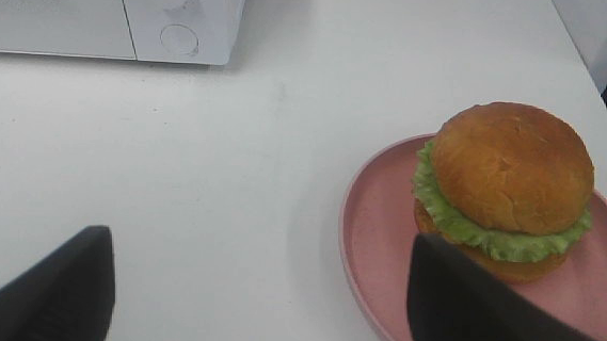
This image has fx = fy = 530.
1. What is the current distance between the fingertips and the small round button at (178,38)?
15.8 inches
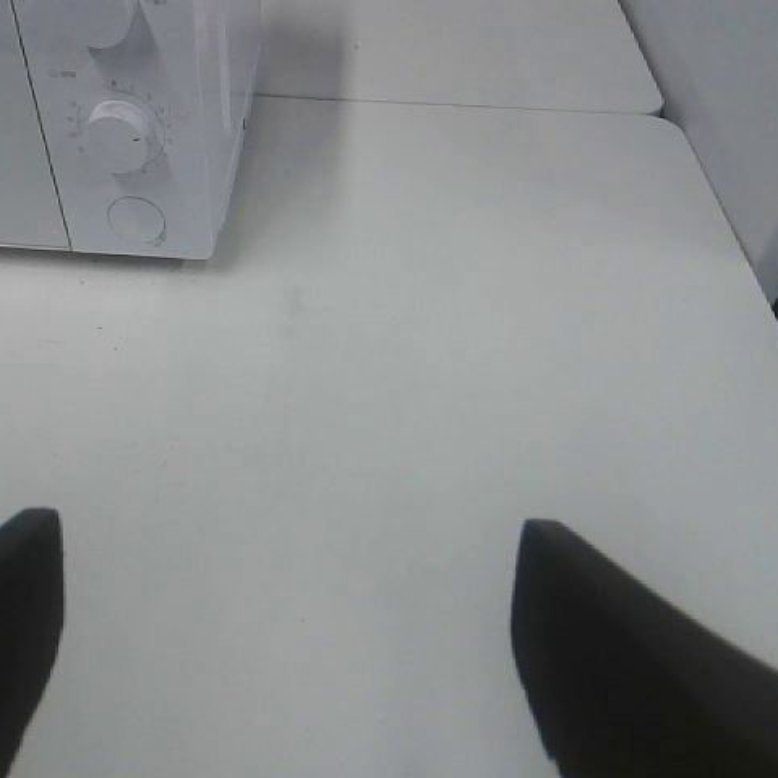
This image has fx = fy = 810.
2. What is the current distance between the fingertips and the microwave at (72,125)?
15.2 inches
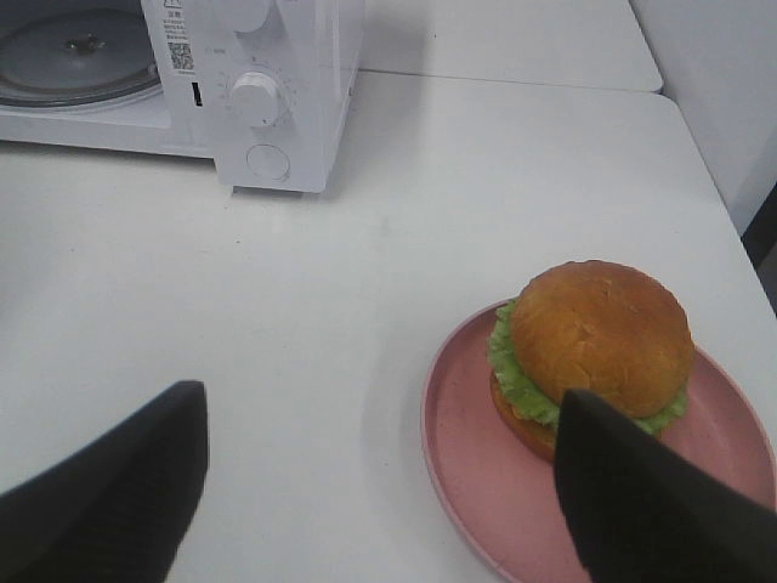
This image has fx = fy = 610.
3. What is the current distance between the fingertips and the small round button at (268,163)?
15.9 inches
